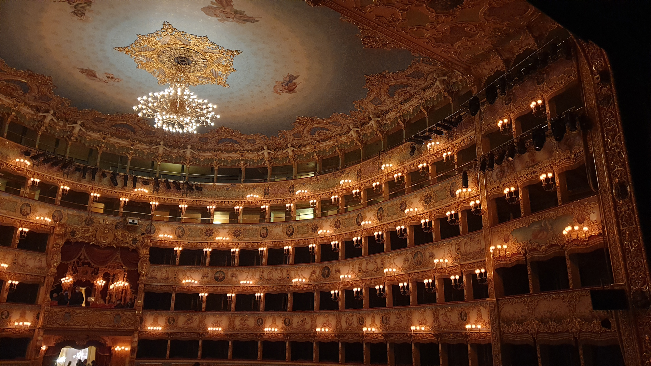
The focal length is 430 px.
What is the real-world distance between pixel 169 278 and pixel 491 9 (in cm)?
2168

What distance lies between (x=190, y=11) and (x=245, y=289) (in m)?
15.8

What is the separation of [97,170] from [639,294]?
85.6 ft

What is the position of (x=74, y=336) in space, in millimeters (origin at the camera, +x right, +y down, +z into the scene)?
(-12893, 7878, 22031)

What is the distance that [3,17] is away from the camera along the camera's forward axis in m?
16.1

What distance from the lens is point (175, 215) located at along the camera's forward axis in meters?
28.1

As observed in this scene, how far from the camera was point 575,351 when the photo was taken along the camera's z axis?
1335 cm

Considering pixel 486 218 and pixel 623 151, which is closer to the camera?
pixel 623 151

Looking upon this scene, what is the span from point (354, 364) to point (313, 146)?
12.9 m

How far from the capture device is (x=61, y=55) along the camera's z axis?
18.5 meters

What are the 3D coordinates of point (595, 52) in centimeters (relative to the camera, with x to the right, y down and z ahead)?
(739, -358, 1175)

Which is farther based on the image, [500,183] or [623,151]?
[500,183]

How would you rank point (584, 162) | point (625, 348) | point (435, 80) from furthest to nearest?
point (435, 80) > point (584, 162) > point (625, 348)

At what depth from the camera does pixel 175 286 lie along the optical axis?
2528 cm

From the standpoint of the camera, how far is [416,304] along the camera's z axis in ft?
60.7

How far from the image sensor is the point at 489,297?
50.6 feet

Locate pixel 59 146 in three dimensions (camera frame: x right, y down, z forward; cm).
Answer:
(-1559, -216, 2520)

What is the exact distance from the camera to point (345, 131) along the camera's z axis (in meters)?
24.9

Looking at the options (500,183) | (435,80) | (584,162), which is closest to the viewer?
(584,162)

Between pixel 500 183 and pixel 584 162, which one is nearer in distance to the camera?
pixel 584 162

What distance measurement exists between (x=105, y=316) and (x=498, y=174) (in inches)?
819

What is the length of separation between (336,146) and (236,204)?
7.61 metres

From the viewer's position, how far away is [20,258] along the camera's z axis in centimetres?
2164
